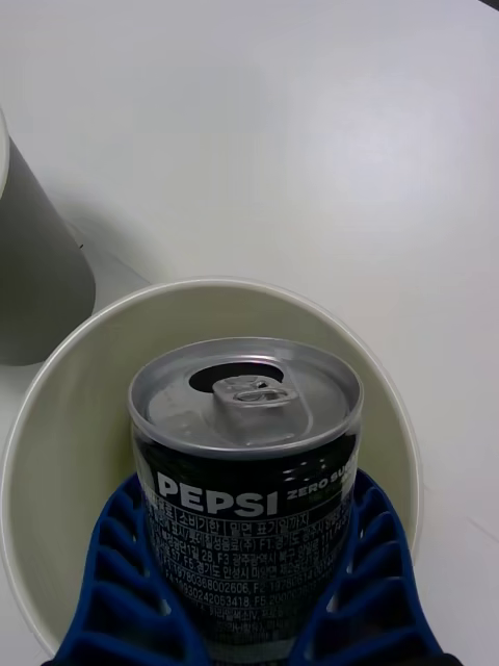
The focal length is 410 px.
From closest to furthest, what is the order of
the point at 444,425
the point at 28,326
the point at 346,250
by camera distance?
1. the point at 28,326
2. the point at 444,425
3. the point at 346,250

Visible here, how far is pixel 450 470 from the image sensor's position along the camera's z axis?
1.394 ft

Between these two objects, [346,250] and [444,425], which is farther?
[346,250]

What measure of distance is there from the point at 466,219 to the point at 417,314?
0.471ft

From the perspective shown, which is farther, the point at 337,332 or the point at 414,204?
the point at 414,204

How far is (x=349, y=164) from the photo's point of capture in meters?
0.511

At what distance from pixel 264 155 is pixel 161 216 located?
0.152 meters

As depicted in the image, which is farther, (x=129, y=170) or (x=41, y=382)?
(x=129, y=170)

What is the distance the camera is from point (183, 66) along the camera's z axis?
0.546 meters

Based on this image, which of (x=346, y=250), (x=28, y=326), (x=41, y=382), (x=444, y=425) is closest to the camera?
(x=41, y=382)

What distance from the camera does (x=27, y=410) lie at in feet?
0.681

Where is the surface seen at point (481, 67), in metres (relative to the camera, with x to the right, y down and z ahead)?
(0.324, -0.369, 0.554)

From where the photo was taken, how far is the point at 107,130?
0.520 meters

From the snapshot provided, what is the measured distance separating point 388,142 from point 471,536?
1.536 feet

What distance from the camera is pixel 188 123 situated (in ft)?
1.719

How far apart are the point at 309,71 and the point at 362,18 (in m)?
0.127

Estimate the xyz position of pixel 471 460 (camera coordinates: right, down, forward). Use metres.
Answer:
(0.239, 0.131, 0.427)

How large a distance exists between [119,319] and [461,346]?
0.386 meters

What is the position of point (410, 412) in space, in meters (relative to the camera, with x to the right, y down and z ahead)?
(0.178, 0.082, 0.439)

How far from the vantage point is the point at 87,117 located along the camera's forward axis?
52.6cm

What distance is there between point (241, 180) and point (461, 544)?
0.470 m

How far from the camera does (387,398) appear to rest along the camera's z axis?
0.217 m

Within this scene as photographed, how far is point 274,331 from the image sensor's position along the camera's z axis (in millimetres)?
265
